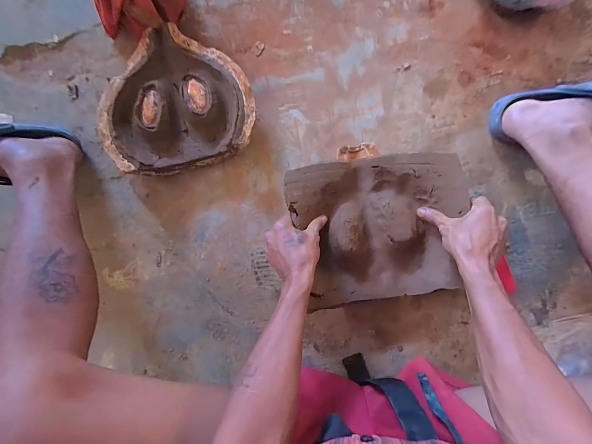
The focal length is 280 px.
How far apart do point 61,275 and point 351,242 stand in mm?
423

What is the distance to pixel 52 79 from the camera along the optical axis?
1.862 ft

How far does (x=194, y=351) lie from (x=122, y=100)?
0.486 metres

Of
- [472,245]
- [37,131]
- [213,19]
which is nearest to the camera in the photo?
[472,245]

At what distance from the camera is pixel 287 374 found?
34.0 cm

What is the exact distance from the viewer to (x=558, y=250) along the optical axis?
1.725 ft

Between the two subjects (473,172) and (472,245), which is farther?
(473,172)

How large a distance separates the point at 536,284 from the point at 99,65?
3.094ft

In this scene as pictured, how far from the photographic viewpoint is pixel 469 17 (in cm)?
54.6

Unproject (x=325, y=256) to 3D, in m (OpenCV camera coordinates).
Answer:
(0.053, 0.061, 0.505)

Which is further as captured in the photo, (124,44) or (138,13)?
(124,44)

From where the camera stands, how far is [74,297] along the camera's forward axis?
377 millimetres

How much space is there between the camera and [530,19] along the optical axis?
0.537m

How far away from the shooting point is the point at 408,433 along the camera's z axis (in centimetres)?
35.8

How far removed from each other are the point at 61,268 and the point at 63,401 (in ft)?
0.572

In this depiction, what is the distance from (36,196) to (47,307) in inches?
7.43

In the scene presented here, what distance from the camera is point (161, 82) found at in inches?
20.24

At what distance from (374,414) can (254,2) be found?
755mm

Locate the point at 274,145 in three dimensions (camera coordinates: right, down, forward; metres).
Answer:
(-0.042, -0.150, 0.557)

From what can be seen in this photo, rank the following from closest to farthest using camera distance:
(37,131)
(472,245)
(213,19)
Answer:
(472,245)
(37,131)
(213,19)

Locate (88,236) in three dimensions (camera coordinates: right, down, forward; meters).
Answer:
(-0.397, 0.028, 0.545)

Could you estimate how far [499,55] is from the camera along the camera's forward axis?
54.3 cm
